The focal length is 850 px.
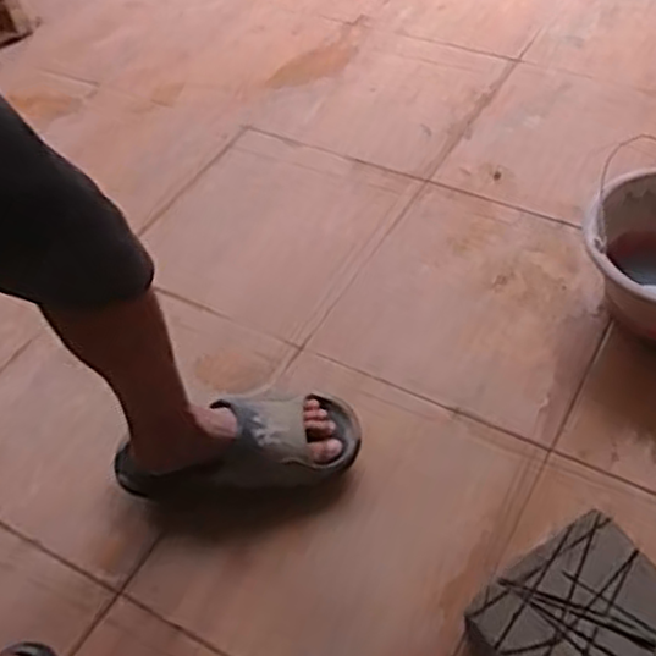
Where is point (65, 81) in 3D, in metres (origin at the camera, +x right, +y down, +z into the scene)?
(-0.565, -0.543, 1.885)

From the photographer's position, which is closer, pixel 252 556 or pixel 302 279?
pixel 252 556

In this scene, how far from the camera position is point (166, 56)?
76.34 inches

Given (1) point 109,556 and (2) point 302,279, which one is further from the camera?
(2) point 302,279

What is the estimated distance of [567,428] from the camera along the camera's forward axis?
1.149 m

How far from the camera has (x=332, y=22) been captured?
188.5cm

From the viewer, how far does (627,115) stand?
60.64 inches

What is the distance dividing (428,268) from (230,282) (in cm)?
32.6

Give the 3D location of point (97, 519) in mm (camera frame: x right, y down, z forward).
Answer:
(-290, 239, 1189)

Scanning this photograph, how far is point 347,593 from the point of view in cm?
107.8

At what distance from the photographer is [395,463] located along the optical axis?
117.1cm

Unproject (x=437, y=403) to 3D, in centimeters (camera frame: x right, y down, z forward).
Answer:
(15.8, 10.3, 120.9)

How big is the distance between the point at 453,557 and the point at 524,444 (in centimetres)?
17.9

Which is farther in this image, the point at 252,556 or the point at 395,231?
the point at 395,231

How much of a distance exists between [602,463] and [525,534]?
0.139m

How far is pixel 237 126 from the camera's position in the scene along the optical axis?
169.7 cm

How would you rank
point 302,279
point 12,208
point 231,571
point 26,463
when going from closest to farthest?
point 12,208, point 231,571, point 26,463, point 302,279

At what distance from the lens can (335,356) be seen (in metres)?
1.287

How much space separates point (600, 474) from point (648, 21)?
1083 millimetres

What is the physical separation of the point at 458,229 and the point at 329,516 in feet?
1.774

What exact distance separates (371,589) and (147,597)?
0.890ft

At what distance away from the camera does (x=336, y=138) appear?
5.299 ft

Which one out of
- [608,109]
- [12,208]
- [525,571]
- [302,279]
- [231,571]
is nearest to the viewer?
[12,208]
